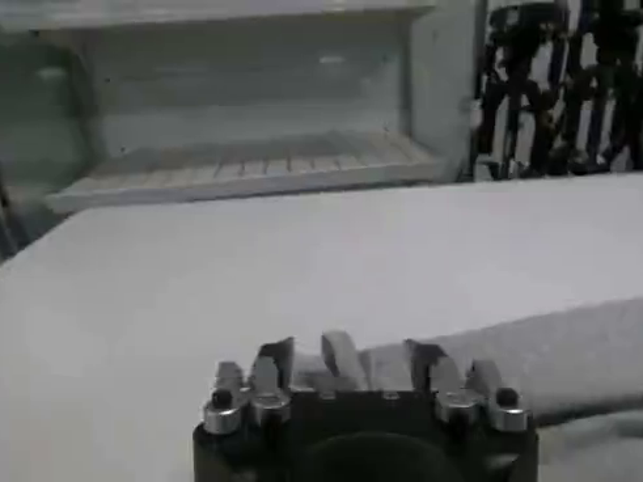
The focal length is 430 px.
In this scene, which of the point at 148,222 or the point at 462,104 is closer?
the point at 148,222

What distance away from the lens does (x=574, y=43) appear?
107.4cm

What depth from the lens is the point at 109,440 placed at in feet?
0.826

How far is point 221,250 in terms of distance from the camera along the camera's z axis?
48.7cm

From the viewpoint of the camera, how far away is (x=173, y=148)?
4.218 ft

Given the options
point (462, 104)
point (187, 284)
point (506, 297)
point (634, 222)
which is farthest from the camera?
point (462, 104)

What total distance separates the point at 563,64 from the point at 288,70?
70.5 cm

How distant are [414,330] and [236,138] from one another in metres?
1.092

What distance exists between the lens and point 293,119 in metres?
1.304

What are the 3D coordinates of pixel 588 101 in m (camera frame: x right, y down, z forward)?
(0.726, -0.379, 1.165)

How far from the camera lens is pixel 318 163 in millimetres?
1080

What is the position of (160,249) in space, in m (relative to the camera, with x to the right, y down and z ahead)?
(-0.186, 0.010, 0.499)

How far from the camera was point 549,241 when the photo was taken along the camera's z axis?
0.461 meters

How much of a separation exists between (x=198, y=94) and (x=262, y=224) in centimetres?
84.9

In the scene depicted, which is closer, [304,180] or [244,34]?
[304,180]

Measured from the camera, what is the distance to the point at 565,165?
3.785 ft

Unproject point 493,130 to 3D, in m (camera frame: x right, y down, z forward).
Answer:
(0.476, -0.307, 1.197)

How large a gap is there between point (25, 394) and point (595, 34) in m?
1.416

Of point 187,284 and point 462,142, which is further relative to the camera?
point 462,142

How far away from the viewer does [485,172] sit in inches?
49.68

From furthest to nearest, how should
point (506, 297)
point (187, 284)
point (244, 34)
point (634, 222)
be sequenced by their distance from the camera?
1. point (244, 34)
2. point (634, 222)
3. point (187, 284)
4. point (506, 297)

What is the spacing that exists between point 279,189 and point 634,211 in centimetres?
67.4

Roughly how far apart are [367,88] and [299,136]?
24.8 centimetres
